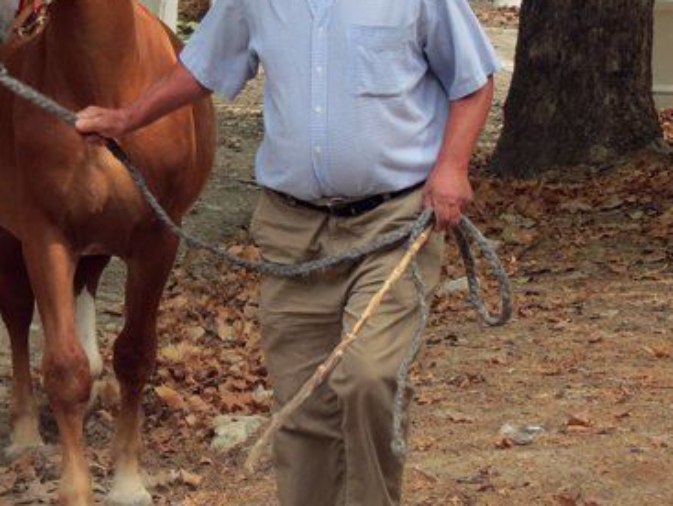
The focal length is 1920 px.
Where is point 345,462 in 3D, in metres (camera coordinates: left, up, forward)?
(-0.03, -0.62, 5.68)

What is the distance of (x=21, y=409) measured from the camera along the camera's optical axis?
7.93 meters

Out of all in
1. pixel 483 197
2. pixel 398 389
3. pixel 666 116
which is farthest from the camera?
pixel 666 116

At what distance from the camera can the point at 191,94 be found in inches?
228

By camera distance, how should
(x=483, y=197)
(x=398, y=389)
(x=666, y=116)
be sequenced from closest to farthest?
(x=398, y=389) → (x=483, y=197) → (x=666, y=116)

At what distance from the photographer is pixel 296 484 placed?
18.8ft

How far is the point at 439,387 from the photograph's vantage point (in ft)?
26.9

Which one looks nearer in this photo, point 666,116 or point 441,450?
point 441,450

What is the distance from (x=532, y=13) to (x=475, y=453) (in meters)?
5.31

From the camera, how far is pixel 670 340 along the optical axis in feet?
28.0

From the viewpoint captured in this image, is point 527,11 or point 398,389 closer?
point 398,389

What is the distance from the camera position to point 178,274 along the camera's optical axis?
10.6m

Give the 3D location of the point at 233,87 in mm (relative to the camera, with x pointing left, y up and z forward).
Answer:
(305, 494, 5695)

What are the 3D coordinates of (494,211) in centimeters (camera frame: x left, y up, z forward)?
(-91, 24, 1115)

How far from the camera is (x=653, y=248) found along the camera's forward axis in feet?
33.4

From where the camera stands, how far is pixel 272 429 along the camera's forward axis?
5.58 metres

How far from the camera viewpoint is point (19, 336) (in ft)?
26.2

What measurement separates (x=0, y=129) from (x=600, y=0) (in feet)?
18.3

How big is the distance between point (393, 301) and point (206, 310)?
4450 millimetres

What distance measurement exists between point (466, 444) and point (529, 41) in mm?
5113

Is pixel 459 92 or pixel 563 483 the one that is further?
pixel 563 483

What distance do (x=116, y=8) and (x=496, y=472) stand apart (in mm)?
2179

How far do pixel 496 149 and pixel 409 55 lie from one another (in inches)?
274
